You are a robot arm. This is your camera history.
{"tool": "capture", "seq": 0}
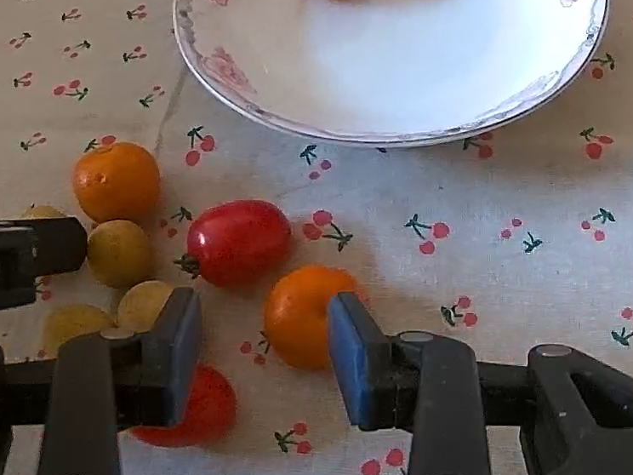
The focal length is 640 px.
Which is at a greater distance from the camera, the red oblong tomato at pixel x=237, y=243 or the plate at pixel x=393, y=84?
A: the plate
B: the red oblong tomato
A
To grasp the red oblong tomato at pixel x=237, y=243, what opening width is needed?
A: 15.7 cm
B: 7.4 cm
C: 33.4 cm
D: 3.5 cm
D
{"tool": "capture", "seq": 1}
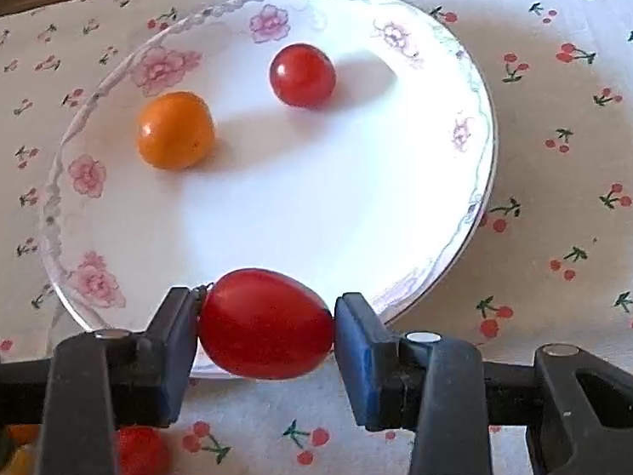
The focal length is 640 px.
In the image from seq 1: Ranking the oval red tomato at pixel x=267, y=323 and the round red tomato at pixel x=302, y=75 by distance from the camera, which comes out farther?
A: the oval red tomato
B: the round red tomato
B
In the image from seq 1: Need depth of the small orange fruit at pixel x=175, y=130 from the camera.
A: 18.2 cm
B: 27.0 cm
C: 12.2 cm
B
